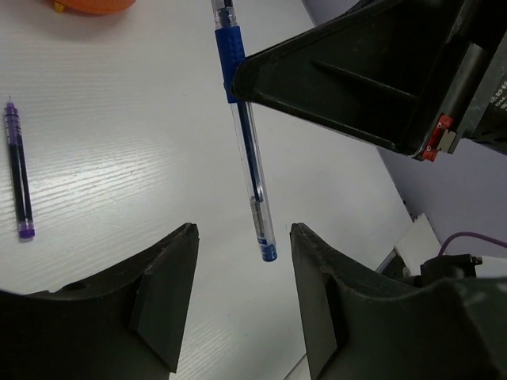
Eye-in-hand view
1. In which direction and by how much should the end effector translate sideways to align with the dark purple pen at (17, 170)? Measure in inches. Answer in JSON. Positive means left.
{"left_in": 7.1}
